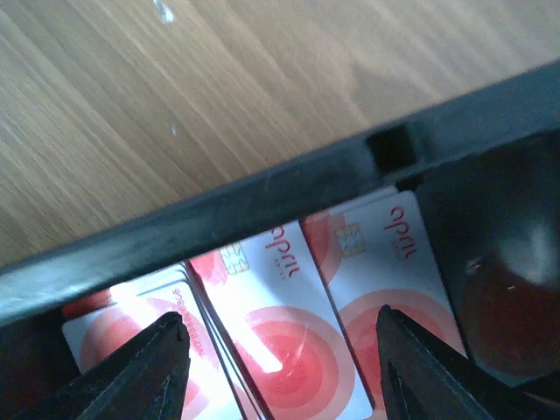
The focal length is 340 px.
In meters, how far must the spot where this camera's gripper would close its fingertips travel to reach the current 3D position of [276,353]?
0.04

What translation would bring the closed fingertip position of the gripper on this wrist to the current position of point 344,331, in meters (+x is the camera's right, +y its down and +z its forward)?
(0.023, 0.012, 0.033)

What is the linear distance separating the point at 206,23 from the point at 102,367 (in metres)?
0.12

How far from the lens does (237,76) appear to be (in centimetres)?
13.0

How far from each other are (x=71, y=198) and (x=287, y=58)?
3.97 inches

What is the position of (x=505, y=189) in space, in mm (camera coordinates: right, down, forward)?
(82, -8, 123)

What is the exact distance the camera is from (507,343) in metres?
0.13

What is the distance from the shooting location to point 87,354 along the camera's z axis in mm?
133

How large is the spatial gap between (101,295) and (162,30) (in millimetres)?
104

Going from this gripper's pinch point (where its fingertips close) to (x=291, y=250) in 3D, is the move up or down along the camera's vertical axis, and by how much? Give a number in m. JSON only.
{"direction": "up", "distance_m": 0.019}

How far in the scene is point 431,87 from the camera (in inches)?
5.09

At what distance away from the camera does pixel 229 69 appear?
5.12 inches

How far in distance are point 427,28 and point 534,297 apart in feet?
0.35

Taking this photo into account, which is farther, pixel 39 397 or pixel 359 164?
pixel 39 397

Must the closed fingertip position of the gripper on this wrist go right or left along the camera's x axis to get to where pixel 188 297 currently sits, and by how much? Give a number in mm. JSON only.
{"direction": "left", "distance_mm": 35}

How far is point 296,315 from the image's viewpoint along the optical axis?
128 millimetres

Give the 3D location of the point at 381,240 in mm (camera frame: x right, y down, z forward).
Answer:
(37, 11, 126)

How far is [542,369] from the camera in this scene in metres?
0.13

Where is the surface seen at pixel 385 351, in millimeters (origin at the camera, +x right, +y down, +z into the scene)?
(27, 36, 87)

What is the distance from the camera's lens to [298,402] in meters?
0.13

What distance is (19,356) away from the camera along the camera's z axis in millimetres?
116

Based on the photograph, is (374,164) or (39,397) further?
(39,397)

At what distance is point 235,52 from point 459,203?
0.331ft

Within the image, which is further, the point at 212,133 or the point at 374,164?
the point at 212,133

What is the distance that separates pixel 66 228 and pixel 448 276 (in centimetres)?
14.9
